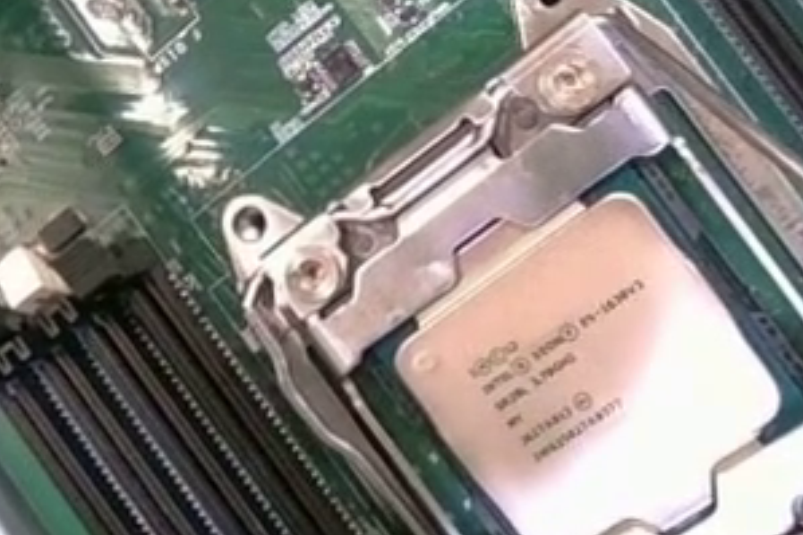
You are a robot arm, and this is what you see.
**If you slide a sheet of paper up over the printed photo from its bottom edge, which of the cpu or the socket gets hidden first?**
the cpu

**From the camera's view, which of the two is not the leftmost: the socket or the cpu?**
the cpu

**If the photo were rotated 90 degrees clockwise, which would be further right: the cpu or the socket?**
the socket

**Which side edge, left or right, could the cpu reach only after the longer sideways trip?**
left

